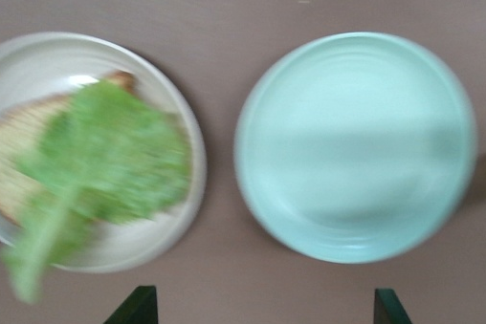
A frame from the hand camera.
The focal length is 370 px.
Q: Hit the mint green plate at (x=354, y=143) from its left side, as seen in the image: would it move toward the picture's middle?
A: no
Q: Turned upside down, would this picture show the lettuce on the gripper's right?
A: yes
